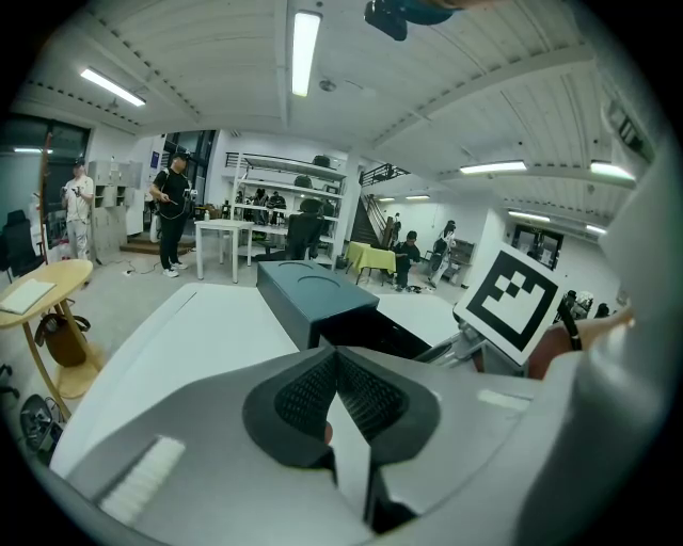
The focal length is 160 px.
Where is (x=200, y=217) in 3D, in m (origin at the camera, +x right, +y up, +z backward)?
(-5.291, 2.053, -4.968)

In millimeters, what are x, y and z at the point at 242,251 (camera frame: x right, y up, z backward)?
(-1743, 348, -2738)

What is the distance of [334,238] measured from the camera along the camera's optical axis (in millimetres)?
3287

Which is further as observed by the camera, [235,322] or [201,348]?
[235,322]

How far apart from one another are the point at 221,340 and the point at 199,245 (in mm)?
2118

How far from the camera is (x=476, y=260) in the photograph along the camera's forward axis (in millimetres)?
3588

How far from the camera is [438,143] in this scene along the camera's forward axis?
2213 millimetres

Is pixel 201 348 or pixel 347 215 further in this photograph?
pixel 347 215

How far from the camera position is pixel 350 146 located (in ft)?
9.56

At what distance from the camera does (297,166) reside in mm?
2464

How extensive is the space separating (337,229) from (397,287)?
163.8cm

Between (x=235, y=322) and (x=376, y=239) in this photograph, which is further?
(x=376, y=239)

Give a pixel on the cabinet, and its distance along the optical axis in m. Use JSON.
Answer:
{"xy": [311, 299], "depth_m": 0.244}

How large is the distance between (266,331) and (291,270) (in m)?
0.14

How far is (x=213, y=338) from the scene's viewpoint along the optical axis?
201 millimetres

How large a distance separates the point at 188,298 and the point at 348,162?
144.72 inches

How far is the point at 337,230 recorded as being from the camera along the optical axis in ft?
10.59

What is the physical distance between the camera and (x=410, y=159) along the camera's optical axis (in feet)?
10.58
